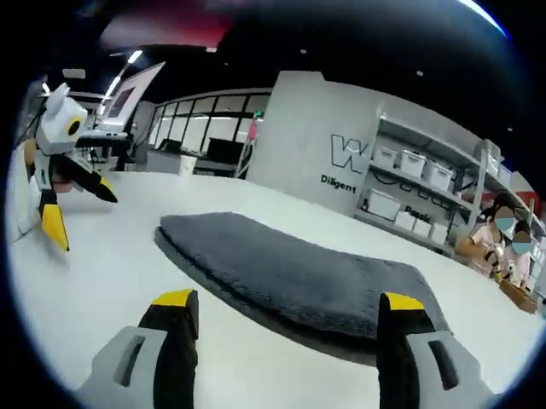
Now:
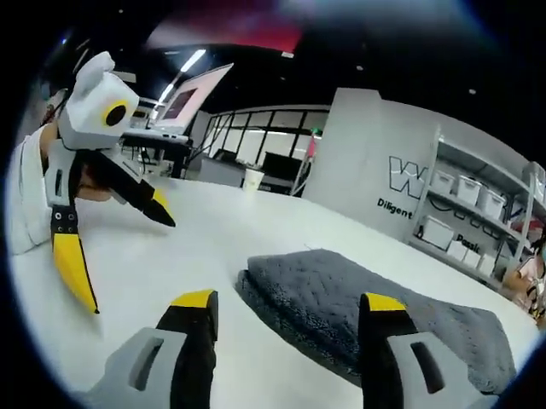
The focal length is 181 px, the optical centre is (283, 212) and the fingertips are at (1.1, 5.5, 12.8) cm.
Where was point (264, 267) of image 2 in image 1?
[175, 225]
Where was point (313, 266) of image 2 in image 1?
[215, 225]
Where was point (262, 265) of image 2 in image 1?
[172, 223]
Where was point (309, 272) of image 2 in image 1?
[212, 230]
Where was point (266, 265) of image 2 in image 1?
[176, 223]
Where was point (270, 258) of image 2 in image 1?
[178, 218]
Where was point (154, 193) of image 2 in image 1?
[101, 179]
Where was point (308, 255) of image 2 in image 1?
[211, 215]
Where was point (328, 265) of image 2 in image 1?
[230, 224]
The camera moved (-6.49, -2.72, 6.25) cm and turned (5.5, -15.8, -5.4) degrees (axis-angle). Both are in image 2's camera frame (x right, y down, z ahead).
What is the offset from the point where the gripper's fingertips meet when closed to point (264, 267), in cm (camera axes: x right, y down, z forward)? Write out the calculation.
In image 1: (175, 225)
Lens distortion: too large to triangulate
Depth by eye: about 15.5 cm
Right of the camera: about -1.6 cm
Down from the camera: about 5.0 cm
From the fingertips = (right, down, depth) - fingertips = (-1.6, 5.0, 15.5) - (1.1, 5.5, 12.8) = (-2.7, -0.5, 2.7) cm
Between the fingers? no
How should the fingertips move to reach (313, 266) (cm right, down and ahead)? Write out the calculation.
In image 1: (215, 225)
Lens distortion: too large to triangulate
Depth by eye: about 18.9 cm
Right of the camera: about 3.3 cm
Down from the camera: about 5.9 cm
From the fingertips = (right, down, depth) - fingertips = (3.3, 5.9, 18.9) - (1.1, 5.5, 12.8) = (2.2, 0.4, 6.1) cm
Between the fingers? no
